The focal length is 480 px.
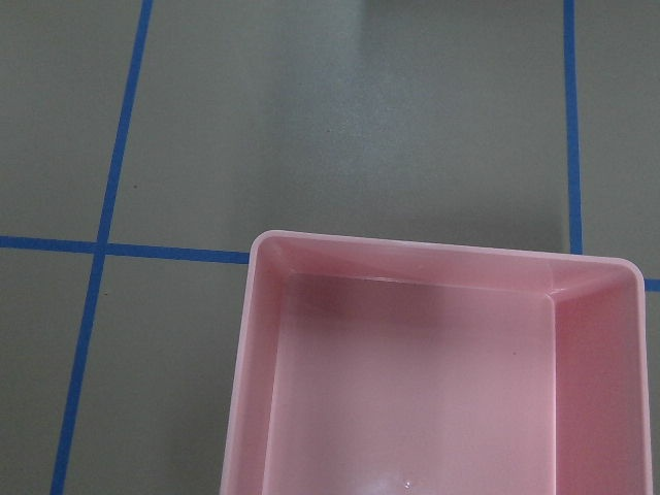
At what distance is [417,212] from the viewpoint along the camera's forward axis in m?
0.41

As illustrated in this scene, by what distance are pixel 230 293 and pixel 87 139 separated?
19.5 cm

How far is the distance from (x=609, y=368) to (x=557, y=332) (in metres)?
0.07

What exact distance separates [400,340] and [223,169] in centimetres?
21.3

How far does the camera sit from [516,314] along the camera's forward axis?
38.9 centimetres

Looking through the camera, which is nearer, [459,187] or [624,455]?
[624,455]

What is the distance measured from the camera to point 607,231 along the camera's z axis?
0.40 m

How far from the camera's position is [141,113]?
43.6cm

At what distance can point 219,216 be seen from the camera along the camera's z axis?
414 millimetres

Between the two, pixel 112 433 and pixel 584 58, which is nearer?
pixel 112 433

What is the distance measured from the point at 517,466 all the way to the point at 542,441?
2.8 cm

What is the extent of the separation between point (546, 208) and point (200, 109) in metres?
0.32

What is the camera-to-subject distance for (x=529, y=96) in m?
0.43

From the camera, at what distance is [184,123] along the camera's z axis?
43.3 centimetres

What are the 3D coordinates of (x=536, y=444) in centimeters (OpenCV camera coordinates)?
(15.8, 15.4, 36.7)

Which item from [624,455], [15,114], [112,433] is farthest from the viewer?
[15,114]

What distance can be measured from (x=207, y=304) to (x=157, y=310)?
0.04 meters

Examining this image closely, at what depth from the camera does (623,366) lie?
0.30m

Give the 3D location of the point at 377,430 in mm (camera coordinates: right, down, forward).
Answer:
(36, 144, 372)

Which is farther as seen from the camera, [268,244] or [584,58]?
[584,58]

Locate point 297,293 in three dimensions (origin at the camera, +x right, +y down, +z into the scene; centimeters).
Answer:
(-2.8, 3.9, 39.6)

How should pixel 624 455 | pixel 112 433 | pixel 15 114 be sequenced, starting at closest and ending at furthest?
pixel 624 455 → pixel 112 433 → pixel 15 114

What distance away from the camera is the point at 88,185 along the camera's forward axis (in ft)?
1.39
